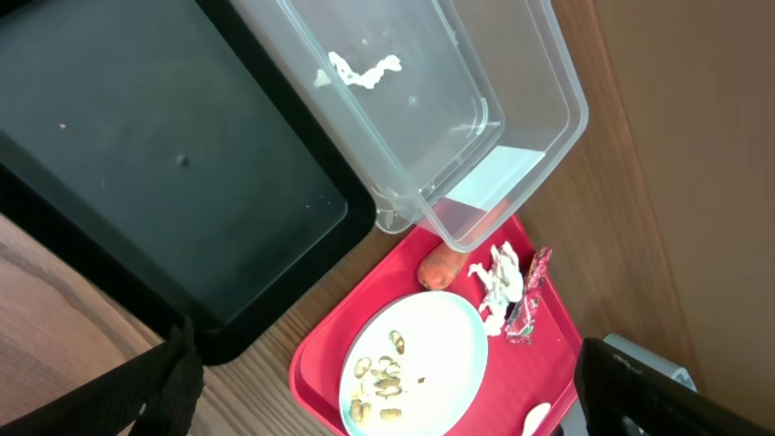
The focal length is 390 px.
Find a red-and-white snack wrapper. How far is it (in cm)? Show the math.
Position in the image: (521, 322)
Opposite edges: (516, 343), (536, 254)
Size in the image = √((536 - 516)² + (343 - 254)²) = 91 px
Physical size ≈ 12.0 cm
Depth = focal length · physical size / size in the image = 390 · 12.0 / 91 = 51.4 cm
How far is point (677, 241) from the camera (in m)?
0.632
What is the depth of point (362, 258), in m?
0.380
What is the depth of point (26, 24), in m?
0.243
